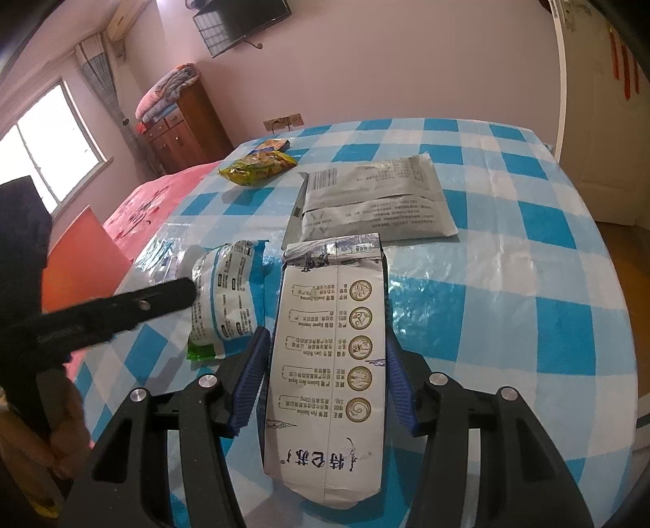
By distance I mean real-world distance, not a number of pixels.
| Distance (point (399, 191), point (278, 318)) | 5.6 in. |
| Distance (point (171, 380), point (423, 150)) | 14.5 in. |
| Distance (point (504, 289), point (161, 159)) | 114.2 in. |
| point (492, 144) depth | 10.1 in. |
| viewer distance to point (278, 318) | 4.7 in. |
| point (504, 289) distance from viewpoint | 5.6 in. |
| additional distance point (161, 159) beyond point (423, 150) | 69.0 in. |
